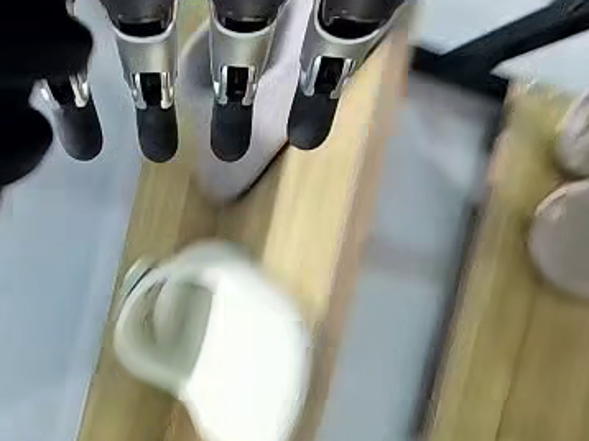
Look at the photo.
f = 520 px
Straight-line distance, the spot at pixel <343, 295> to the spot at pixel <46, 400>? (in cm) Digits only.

37

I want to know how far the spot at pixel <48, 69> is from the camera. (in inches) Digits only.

2

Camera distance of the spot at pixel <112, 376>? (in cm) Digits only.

43

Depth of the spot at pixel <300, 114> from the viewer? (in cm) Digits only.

16

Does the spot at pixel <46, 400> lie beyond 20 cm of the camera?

Yes.

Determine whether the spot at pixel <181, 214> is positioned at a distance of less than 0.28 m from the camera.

No.

